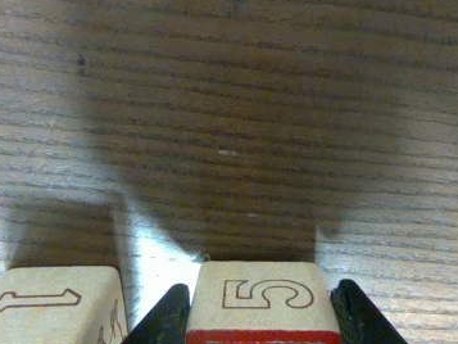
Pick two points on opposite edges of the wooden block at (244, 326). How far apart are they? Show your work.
Physical size ~ 2.8 cm
Edges: (187, 326), (338, 326)
Size in the image = 338 - 187 = 151 px
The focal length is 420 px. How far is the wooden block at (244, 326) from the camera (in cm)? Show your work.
Depth = focal length * physical size / size in the image = 420 * 2.8 / 151 = 7.8 cm
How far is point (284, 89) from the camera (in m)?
0.097
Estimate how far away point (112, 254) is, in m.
0.108
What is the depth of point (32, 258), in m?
0.107
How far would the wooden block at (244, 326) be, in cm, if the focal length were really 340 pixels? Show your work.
Depth = focal length * physical size / size in the image = 340 * 2.8 / 151 = 6.3 cm
